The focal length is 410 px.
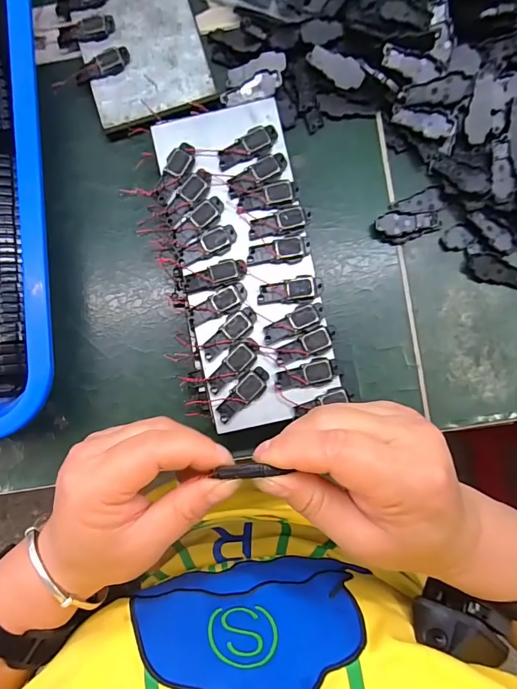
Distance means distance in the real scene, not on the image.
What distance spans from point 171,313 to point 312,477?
152 mm

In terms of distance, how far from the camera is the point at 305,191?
311 millimetres

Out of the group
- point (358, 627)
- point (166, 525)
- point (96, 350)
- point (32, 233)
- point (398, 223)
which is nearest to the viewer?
point (166, 525)

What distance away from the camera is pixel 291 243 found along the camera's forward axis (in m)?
0.268

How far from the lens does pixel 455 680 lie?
18.1 cm

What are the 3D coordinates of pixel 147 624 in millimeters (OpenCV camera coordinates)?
(-60, 152, 192)

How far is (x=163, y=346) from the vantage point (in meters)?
0.277

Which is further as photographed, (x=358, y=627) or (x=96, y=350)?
(x=96, y=350)

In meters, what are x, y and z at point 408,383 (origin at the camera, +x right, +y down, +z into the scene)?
(0.095, 0.030, 0.290)

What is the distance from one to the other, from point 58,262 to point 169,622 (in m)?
0.241

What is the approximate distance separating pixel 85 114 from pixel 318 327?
21.9cm

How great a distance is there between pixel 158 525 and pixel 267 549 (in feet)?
0.431

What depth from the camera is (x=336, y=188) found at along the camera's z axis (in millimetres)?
316

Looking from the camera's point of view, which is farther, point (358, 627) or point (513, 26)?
point (513, 26)

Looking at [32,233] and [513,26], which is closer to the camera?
[32,233]

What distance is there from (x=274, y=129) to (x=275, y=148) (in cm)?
1.2

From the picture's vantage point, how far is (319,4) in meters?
0.329

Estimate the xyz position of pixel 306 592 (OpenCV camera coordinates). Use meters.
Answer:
(0.027, 0.144, 0.221)

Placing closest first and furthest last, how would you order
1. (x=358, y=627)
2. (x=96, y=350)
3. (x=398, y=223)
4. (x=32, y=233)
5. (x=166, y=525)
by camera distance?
(x=166, y=525), (x=358, y=627), (x=32, y=233), (x=96, y=350), (x=398, y=223)

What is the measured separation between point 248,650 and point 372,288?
23.7cm

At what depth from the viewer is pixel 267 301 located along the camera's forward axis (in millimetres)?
265

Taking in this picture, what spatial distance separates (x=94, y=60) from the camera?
0.991ft

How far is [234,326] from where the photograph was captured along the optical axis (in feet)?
0.831
